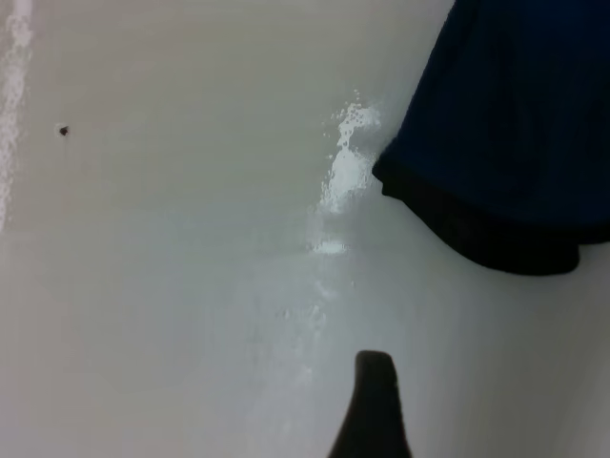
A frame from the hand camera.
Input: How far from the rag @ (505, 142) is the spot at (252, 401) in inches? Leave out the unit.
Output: 6.4
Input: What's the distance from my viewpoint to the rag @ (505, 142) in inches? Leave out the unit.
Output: 9.4
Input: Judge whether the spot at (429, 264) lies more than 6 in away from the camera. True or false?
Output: True.
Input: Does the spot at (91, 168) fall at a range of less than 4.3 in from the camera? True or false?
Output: False.
